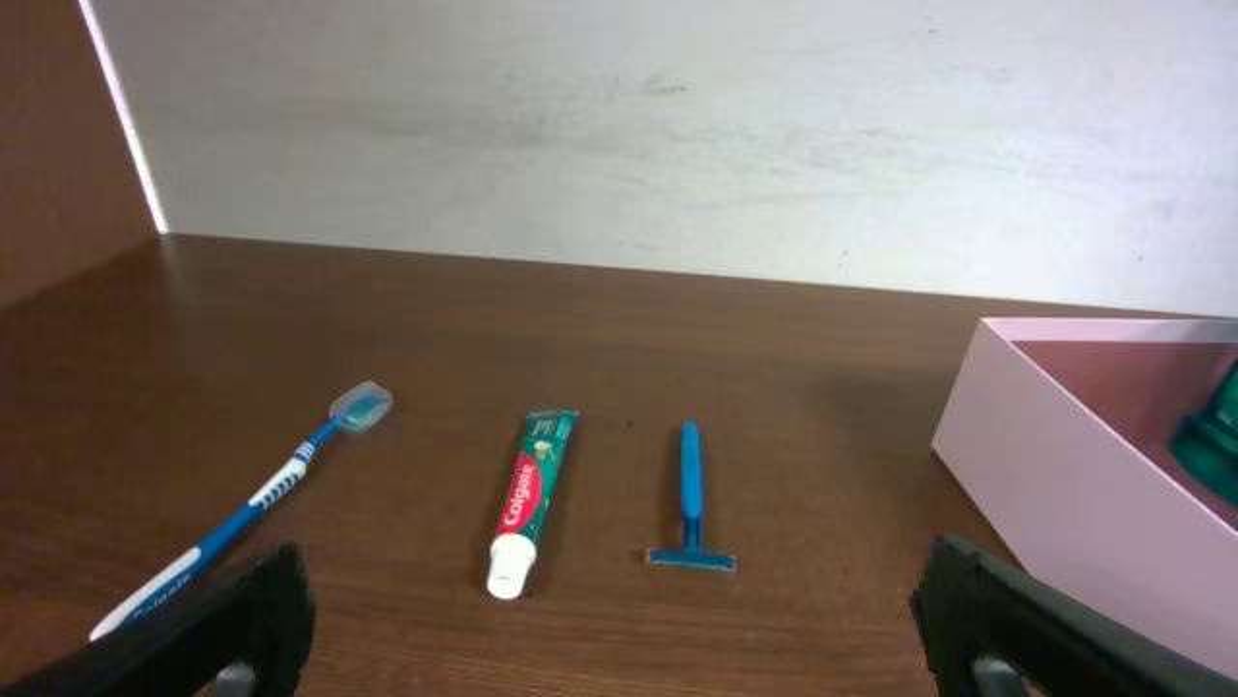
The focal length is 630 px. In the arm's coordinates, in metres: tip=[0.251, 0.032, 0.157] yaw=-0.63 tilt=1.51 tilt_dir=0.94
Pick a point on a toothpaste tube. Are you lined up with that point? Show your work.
Toothpaste tube: at (548, 424)
Where the gripper would land if it went straight down: below the picture
Offset right in the picture ≈ -0.036 m
Offset up in the picture ≈ 0.241 m
Picture right, in the arm's axes = (cos(yaw), sin(yaw)) = (cos(-0.63), sin(-0.63)) = (0.808, -0.589)
Picture up, in the arm's axes = (-sin(yaw), cos(yaw)) = (0.589, 0.808)
Move = offset right × picture right + offset up × picture up = -0.036 × (0.808, -0.589) + 0.241 × (0.589, 0.808) = (0.113, 0.216) m
Goal = tip + move = (0.251, 0.032) + (0.113, 0.216) = (0.364, 0.248) m
Length of the move = √(0.113² + 0.216²) = 0.244 m
Lined up (within 0.02 m)? 0.244 ≥ 0.02, so no
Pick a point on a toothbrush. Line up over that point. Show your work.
Toothbrush: at (362, 405)
Where the gripper would land if it went straight down: below the picture
Offset right in the picture ≈ -0.153 m
Offset up in the picture ≈ 0.256 m
Picture right, in the arm's axes = (cos(yaw), sin(yaw)) = (cos(-0.63), sin(-0.63)) = (0.808, -0.589)
Picture up, in the arm's axes = (-sin(yaw), cos(yaw)) = (0.589, 0.808)
Move = offset right × picture right + offset up × picture up = -0.153 × (0.808, -0.589) + 0.256 × (0.589, 0.808) = (0.027, 0.297) m
Goal = tip + move = (0.251, 0.032) + (0.027, 0.297) = (0.278, 0.329) m
Length of the move = √(0.027² + 0.297²) = 0.298 m
Lined up already (within 0.02 m)? 0.298 ≥ 0.02, so no
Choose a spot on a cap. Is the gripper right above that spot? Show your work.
Cap: at (513, 552)
Where the gripper would land if it went straight down: below the picture
Offset right in the picture ≈ -0.041 m
Offset up in the picture ≈ 0.136 m
Picture right, in the arm's axes = (cos(yaw), sin(yaw)) = (cos(-0.63), sin(-0.63)) = (0.808, -0.589)
Picture up, in the arm's axes = (-sin(yaw), cos(yaw)) = (0.589, 0.808)
Move = offset right × picture right + offset up × picture up = -0.041 × (0.808, -0.589) + 0.136 × (0.589, 0.808) = (0.047, 0.134) m
Goal = tip + move = (0.251, 0.032) + (0.047, 0.134) = (0.298, 0.166) m
Length of the move = √(0.047² + 0.134²) = 0.142 m
Lined up (within 0.02 m)? 0.142 ≥ 0.02, so no
